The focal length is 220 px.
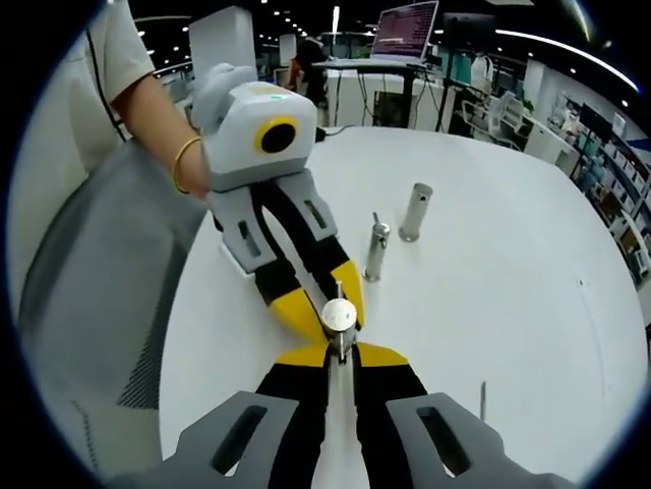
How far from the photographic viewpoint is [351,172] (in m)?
0.325

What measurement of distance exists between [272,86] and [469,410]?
28.9 cm

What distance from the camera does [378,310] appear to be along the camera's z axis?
7.25 inches

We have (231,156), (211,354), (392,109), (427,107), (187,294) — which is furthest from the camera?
(392,109)

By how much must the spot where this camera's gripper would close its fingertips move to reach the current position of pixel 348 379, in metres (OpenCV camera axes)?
(0.006, 0.040, 0.021)

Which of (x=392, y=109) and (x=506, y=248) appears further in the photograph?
(x=392, y=109)

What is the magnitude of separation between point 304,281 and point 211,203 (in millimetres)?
114

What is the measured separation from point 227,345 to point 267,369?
43 millimetres

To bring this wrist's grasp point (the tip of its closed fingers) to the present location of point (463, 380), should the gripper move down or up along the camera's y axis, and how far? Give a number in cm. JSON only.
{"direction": "down", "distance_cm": 5.1}

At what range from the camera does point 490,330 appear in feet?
0.529

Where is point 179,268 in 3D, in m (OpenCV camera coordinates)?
(-0.210, 0.026, 0.233)

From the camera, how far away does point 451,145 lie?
426 millimetres

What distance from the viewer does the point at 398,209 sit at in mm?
269

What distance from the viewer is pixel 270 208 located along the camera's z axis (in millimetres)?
169

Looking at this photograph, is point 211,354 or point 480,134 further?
point 480,134

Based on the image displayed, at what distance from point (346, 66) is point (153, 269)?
0.552 meters

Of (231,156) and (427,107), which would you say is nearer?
(231,156)

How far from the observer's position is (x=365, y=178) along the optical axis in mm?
314

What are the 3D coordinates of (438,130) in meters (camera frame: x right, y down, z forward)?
(0.976, -1.121, 1.659)

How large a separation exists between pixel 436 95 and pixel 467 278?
198.7cm

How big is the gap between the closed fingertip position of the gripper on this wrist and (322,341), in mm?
13

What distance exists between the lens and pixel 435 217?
26.1 cm

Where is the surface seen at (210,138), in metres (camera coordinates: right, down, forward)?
(-0.079, -0.070, 0.105)

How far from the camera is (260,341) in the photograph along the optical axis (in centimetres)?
16.5

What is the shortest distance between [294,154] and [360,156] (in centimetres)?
26.0

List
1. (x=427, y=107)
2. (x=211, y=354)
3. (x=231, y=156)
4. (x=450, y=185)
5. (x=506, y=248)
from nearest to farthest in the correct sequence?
(x=231, y=156) < (x=211, y=354) < (x=506, y=248) < (x=450, y=185) < (x=427, y=107)

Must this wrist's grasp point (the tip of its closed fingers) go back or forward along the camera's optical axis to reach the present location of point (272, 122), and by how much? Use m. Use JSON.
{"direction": "back", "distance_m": 0.025}
